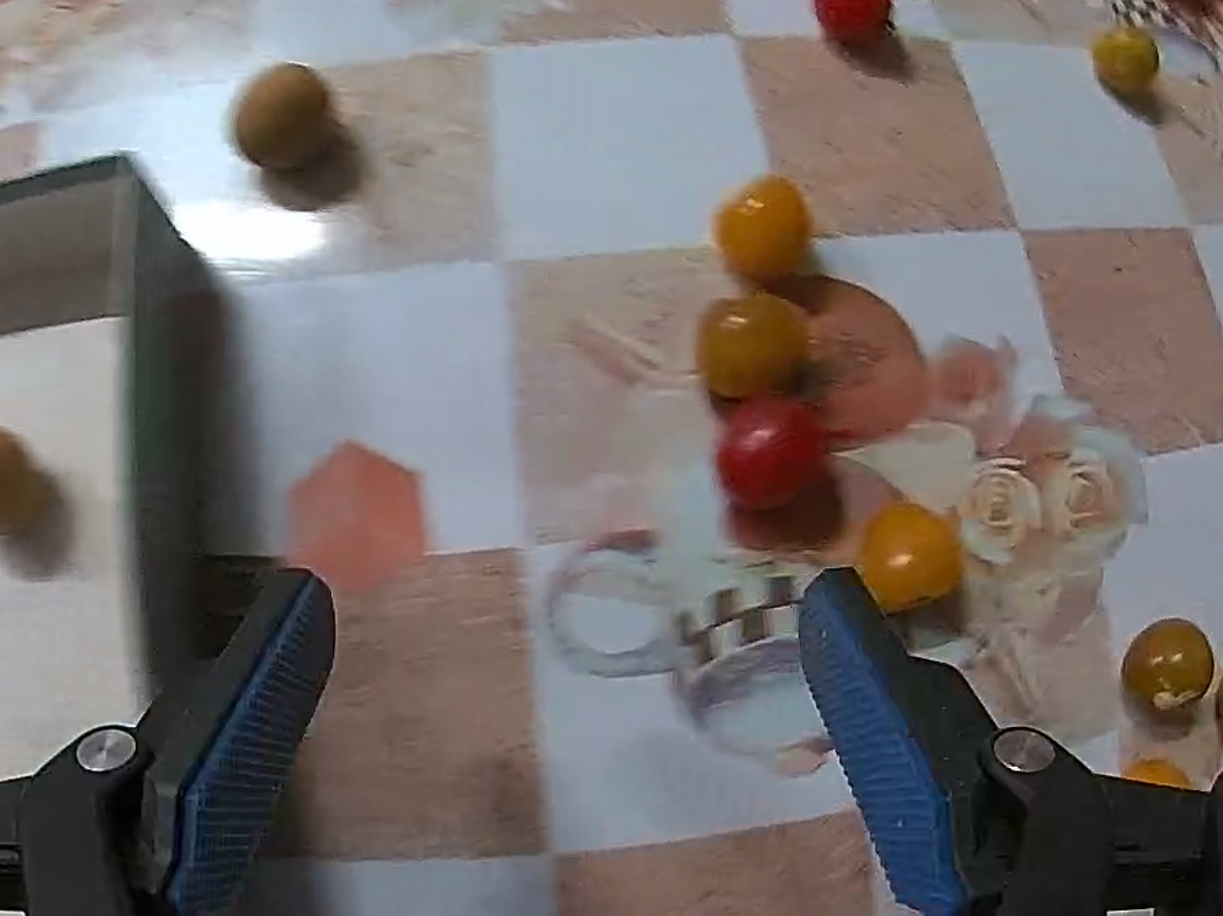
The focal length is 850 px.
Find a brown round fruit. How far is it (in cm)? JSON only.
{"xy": [1170, 657], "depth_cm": 14.1}
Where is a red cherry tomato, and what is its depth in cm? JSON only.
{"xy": [774, 453], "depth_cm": 15.7}
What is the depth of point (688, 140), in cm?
20.2
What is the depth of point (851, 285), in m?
0.19
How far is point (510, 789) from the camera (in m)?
0.15
